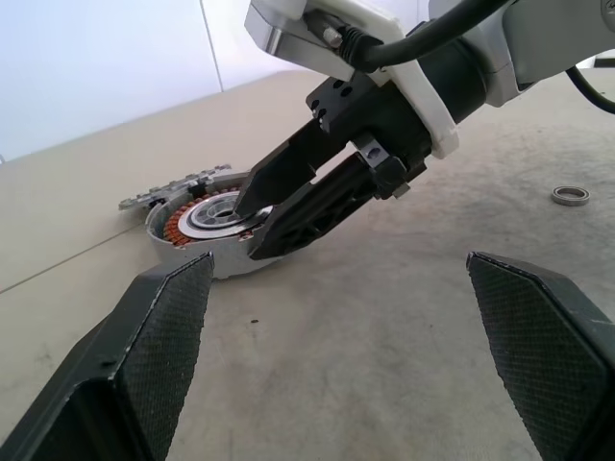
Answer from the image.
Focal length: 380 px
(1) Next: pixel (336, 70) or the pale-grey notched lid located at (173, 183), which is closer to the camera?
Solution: pixel (336, 70)
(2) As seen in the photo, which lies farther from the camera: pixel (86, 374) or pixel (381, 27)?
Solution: pixel (381, 27)
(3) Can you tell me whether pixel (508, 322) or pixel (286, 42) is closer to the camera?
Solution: pixel (508, 322)
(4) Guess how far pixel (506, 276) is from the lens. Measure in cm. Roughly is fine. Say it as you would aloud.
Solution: eight centimetres
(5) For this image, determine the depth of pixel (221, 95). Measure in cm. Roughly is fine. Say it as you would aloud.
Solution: seventy-one centimetres
